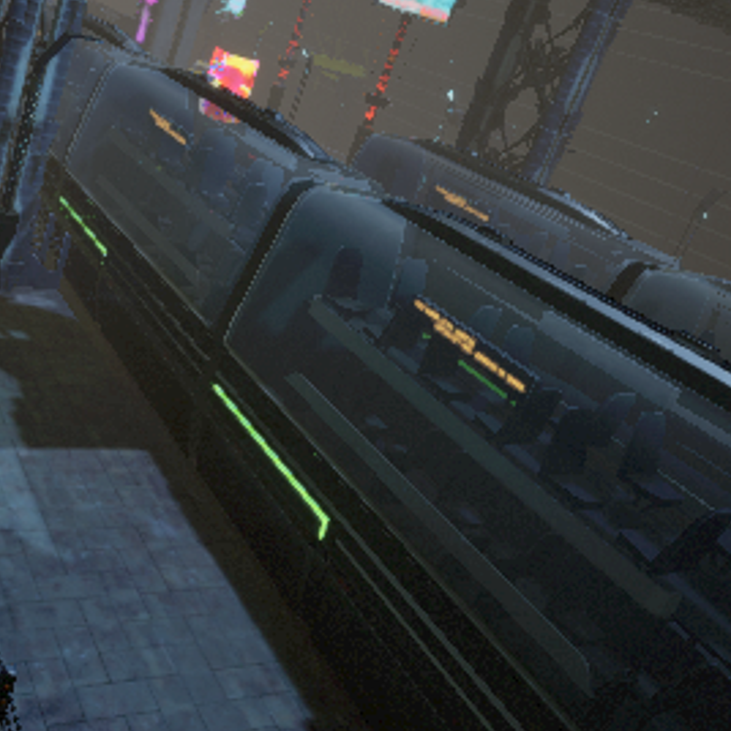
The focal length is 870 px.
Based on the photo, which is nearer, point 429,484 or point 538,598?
point 538,598

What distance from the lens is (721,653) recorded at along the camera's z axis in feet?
26.6

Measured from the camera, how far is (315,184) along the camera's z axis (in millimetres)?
12767

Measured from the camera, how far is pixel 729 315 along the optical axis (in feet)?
111

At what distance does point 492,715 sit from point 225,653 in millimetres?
3168

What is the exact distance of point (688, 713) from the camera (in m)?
10.4

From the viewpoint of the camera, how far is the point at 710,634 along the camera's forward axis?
8315mm

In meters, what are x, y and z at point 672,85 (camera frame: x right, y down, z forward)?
(11.34, -10.87, 35.39)

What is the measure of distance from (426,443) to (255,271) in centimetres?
347

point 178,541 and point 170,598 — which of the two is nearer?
point 170,598

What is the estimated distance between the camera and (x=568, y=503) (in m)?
10.0

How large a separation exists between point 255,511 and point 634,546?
537 cm

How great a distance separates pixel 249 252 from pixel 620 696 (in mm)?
7193

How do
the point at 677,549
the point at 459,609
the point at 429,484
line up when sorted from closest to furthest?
the point at 677,549 → the point at 459,609 → the point at 429,484

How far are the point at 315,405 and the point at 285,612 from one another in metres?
3.65

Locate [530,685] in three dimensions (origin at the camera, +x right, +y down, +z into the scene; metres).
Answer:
(1.35, 2.80, 8.60)

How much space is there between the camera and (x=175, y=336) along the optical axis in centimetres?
1413

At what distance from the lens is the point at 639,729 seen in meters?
9.78

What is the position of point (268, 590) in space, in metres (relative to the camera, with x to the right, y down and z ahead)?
(-1.57, 3.35, 13.62)

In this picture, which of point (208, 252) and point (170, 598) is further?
point (208, 252)

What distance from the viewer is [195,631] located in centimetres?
1060

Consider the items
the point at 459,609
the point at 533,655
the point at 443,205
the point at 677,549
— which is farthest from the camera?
the point at 443,205

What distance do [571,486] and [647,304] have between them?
820 cm
